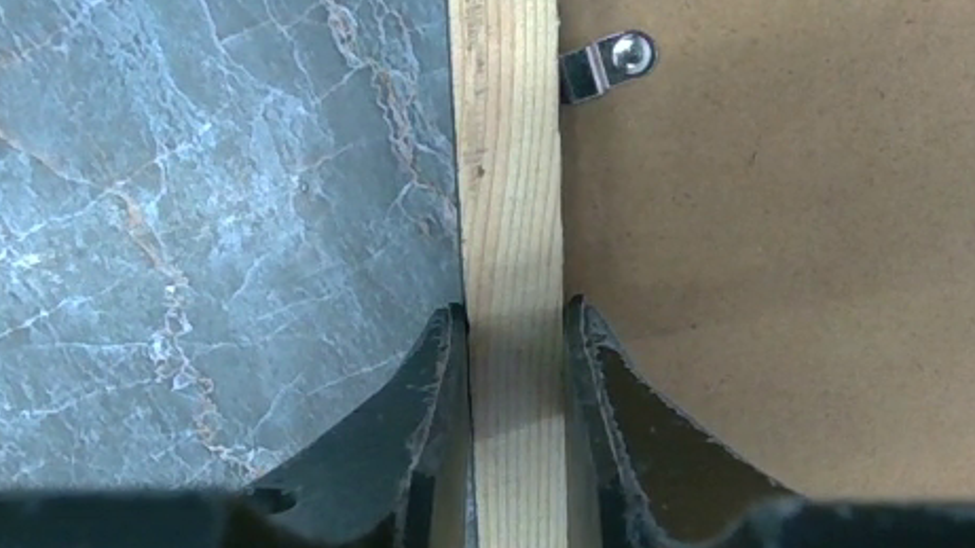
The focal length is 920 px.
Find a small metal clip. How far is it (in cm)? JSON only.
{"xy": [612, 60], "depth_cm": 14.0}
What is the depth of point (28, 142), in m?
0.144
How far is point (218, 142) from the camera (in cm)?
14.7
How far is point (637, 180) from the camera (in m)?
0.146
